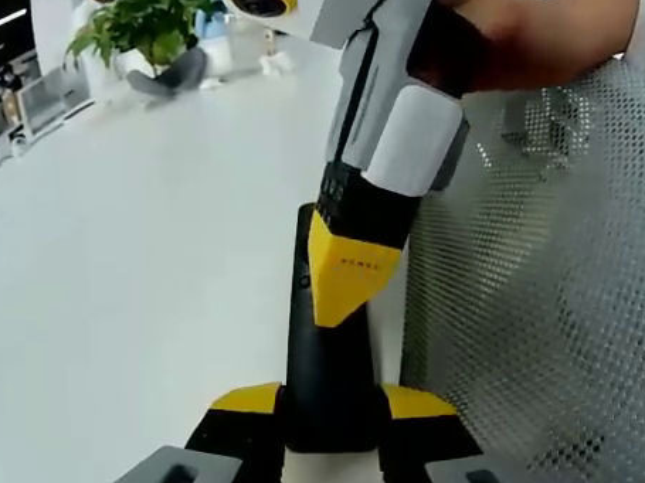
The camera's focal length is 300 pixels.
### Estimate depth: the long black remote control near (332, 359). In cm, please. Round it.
Approximately 12 cm.

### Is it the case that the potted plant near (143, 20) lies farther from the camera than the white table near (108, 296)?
Yes.

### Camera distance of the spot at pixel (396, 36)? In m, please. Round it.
Approximately 0.07 m.

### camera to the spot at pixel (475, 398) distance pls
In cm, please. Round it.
Approximately 12 cm.

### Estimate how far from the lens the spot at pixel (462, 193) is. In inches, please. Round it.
Approximately 7 in.

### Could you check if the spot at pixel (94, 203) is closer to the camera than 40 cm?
Yes.

